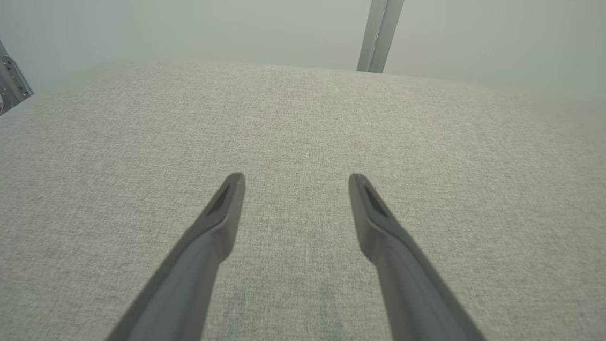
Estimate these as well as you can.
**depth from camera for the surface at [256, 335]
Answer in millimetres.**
About 133mm.

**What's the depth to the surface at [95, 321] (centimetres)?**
About 12.9cm.

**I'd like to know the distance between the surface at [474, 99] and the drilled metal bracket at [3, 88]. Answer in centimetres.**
About 113.6cm.

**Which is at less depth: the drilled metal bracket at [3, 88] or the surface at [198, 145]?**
The surface at [198, 145].

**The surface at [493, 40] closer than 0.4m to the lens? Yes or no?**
No.

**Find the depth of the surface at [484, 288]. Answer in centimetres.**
About 15.9cm.

